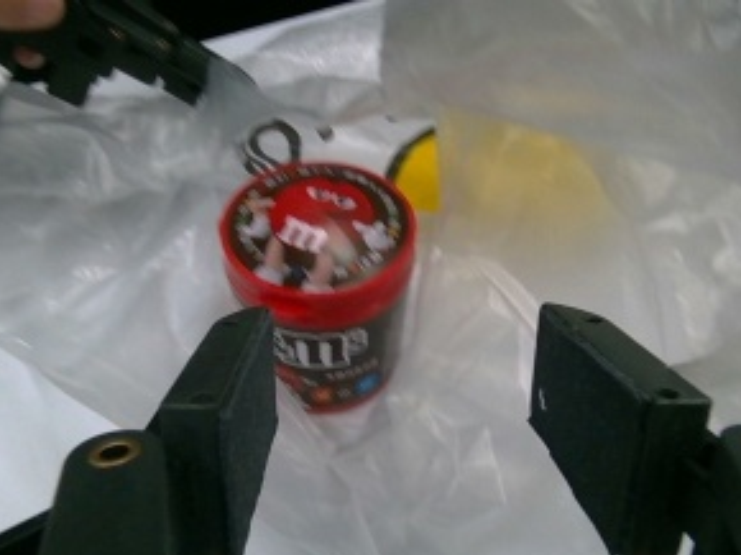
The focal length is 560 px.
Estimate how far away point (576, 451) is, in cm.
8.7
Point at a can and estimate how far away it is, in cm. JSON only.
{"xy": [318, 223], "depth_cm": 17.8}
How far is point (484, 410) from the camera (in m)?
0.22
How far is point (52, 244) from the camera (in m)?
0.25
